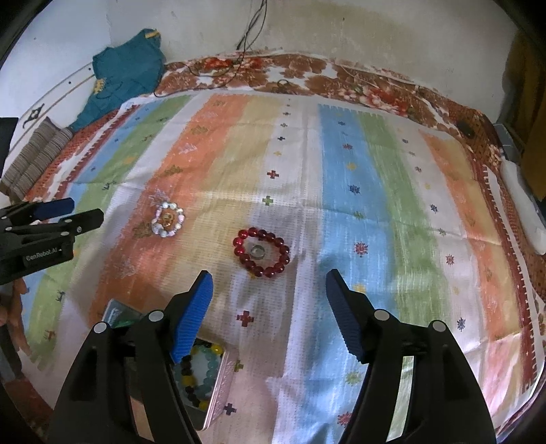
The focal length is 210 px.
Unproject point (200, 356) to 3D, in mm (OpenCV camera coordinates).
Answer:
(-81, 149, 192)

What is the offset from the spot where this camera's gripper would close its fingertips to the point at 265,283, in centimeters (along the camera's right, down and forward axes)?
(-1.0, 3.8, 12.3)

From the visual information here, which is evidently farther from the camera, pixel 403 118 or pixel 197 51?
pixel 197 51

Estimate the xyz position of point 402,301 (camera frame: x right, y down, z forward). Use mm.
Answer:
(179, 107, 236)

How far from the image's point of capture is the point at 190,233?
0.29 meters

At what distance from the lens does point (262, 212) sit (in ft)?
1.01

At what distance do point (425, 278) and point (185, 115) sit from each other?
2.095 ft

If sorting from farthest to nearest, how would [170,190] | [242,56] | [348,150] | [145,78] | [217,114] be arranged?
1. [242,56]
2. [145,78]
3. [217,114]
4. [348,150]
5. [170,190]

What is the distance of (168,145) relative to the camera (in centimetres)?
40.5

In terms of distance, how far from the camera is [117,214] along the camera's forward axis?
0.30m

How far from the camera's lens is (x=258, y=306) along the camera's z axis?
9.25 inches

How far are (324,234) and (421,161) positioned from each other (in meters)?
0.37

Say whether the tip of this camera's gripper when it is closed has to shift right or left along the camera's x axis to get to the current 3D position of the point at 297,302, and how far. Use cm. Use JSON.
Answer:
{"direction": "right", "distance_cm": 2.8}

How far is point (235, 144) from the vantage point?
40.3 cm

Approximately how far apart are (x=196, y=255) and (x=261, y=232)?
0.315 feet

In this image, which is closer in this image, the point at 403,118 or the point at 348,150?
the point at 348,150

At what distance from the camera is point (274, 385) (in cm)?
17.7

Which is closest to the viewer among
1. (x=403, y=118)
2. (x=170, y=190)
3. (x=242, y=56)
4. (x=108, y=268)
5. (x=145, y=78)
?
(x=108, y=268)

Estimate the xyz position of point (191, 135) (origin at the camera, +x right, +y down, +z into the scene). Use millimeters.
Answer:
(-184, -201, 423)

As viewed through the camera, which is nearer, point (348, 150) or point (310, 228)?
point (310, 228)

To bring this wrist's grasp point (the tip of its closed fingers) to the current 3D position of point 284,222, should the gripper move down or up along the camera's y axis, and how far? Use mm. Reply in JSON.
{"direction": "up", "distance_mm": 38}

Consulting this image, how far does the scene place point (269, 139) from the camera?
1.352ft

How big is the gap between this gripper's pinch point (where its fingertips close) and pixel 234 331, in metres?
0.13

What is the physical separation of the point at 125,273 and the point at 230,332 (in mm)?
176

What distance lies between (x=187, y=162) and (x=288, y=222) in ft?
0.78

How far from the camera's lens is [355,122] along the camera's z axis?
481 mm

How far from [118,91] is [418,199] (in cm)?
105.3
